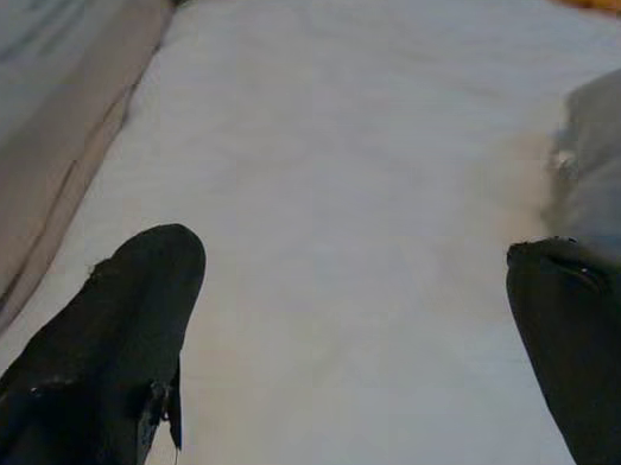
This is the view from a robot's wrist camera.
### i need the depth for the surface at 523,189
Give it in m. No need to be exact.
0.45 metres.

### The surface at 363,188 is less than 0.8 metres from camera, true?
Yes.

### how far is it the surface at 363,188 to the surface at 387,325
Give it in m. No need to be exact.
0.16 metres.

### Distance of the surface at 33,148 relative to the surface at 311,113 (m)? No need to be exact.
0.30 metres.

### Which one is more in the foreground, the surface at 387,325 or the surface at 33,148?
The surface at 387,325.

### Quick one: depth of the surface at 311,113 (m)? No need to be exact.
0.59 metres.

